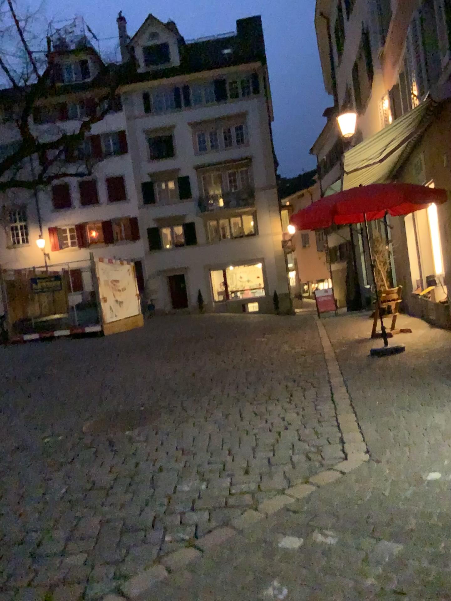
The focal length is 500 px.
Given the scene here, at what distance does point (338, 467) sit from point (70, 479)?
1.80 m

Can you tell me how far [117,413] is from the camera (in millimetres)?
4883

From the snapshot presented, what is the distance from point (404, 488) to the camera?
261 centimetres

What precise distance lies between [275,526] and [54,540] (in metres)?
1.18

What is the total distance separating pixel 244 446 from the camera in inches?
143

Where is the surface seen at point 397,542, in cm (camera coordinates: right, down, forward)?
(74, 107, 214)

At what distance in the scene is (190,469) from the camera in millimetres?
3320

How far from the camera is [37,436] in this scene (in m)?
4.39

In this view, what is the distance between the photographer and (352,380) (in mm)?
4844

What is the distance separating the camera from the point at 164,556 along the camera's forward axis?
2.35 m

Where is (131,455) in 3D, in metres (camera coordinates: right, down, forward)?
(-0.69, 1.21, 3.72)

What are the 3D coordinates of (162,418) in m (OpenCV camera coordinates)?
(-0.57, 1.14, 4.60)

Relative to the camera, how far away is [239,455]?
11.3 ft

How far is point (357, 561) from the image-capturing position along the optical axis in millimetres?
2057

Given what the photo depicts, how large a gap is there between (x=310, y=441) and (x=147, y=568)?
1.60 m
